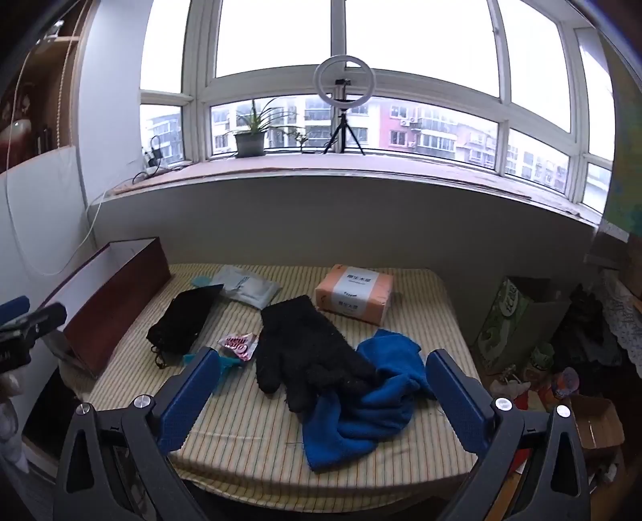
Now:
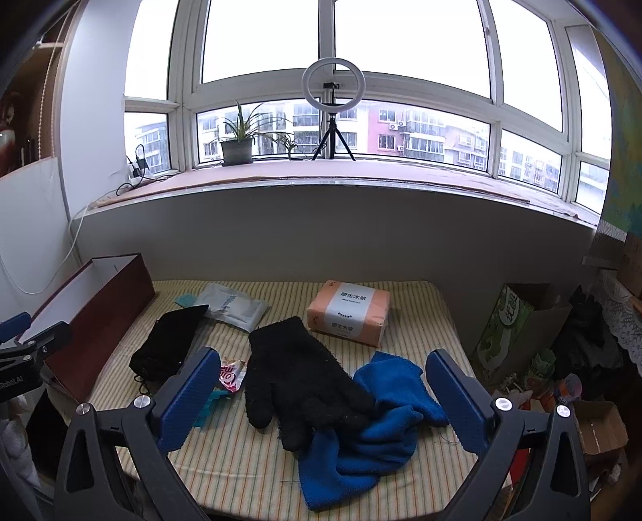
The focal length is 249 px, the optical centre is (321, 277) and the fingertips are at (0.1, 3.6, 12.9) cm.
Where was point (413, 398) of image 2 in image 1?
[410, 370]
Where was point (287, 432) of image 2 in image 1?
[292, 395]
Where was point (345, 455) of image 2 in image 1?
[346, 418]
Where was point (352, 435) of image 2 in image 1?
[353, 399]
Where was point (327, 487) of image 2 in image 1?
[328, 449]
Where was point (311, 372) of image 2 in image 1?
[317, 343]
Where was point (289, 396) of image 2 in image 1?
[296, 363]
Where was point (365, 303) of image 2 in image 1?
[370, 285]
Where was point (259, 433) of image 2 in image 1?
[267, 398]
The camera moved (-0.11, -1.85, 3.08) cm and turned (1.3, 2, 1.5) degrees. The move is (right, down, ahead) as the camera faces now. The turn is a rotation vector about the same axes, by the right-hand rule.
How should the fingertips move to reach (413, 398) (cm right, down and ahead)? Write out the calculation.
In image 1: (410, 370)
Lens distortion: too large to triangulate
Depth ≈ 22.3 cm
Right of the camera ≈ 9.5 cm
Down from the camera ≈ 12.6 cm
From the fingertips = (right, down, depth) - fingertips = (9.5, 12.6, 22.3) - (0.1, 3.6, 12.9) = (9.4, 9.0, 9.4) cm
Would the fingertips close on that exact spot? no
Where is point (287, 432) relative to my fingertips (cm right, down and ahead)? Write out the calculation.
In image 1: (292, 395)
Lens distortion: too large to triangulate
Depth ≈ 20.7 cm
Right of the camera ≈ -3.4 cm
Down from the camera ≈ 15.1 cm
From the fingertips = (right, down, depth) - fingertips = (-3.4, 15.1, 20.7) - (0.1, 3.6, 12.9) = (-3.5, 11.5, 7.8) cm
Would the fingertips close on that exact spot? no
